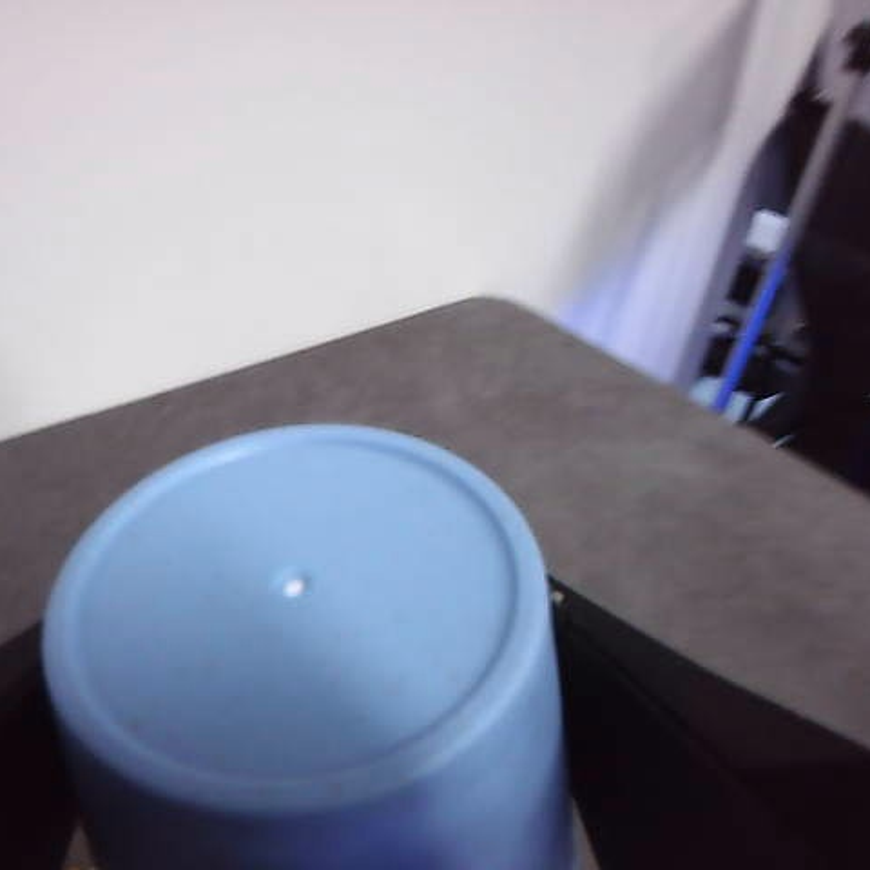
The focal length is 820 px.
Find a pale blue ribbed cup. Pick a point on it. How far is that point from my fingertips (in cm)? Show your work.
Where the fingertips would meet: pixel (324, 602), depth ≈ 13.3 cm
Pale blue ribbed cup: pixel (298, 644), depth ≈ 8.7 cm
Forward = object depth - fingertip depth = 8.7 - 13.3 = -4.6 cm
Right of the fingertips ≈ -0.3 cm
Down from the fingertips ≈ -0.5 cm
Straight-line distance = sqrt(forward^2 + right^2 + down^2) = sqrt((-4.6)^2 + (-0.3)^2 + (-0.5)^2) = 4.6 cm
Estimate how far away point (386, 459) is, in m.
0.105
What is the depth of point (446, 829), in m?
0.078
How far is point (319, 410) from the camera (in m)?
0.823
